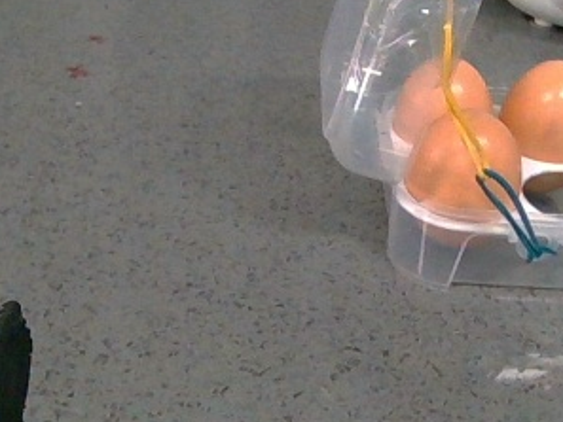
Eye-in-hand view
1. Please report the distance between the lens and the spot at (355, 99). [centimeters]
25.6 centimeters
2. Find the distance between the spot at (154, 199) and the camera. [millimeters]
321 millimeters
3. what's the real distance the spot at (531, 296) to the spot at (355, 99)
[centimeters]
10.0 centimeters
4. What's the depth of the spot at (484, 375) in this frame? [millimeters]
249 millimeters
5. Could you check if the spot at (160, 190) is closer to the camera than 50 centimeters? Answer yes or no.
yes
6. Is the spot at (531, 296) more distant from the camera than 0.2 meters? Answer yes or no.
yes
